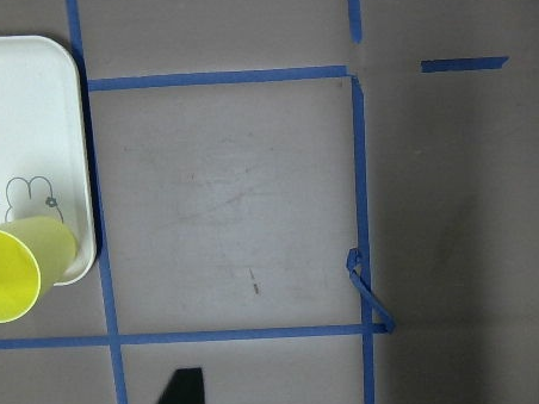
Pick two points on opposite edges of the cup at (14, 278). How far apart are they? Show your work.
Actual span ~ 7.3 cm
Endpoints: (2, 224), (23, 313)
Span in the image = sqrt((23 - 2)**2 + (313 - 224)**2) = 91 px
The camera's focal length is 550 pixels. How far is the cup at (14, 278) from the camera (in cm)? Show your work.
Distance from the camera = focal length * actual span / span in the image = 550 * 7.3 / 91 = 44.1 cm
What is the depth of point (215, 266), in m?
0.51
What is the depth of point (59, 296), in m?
0.52
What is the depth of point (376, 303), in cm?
51.3
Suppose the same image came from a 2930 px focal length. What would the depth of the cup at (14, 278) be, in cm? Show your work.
Distance from the camera = focal length * actual span / span in the image = 2930 * 7.3 / 91 = 235.0 cm
